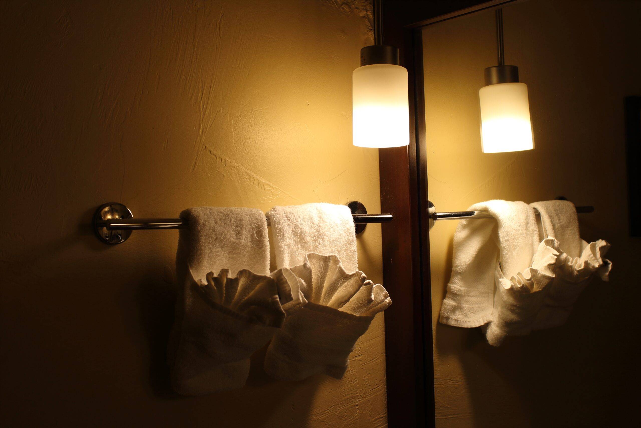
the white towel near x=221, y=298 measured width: 8 inches.
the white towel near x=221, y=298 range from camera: 40 inches.
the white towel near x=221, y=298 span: 13 inches.
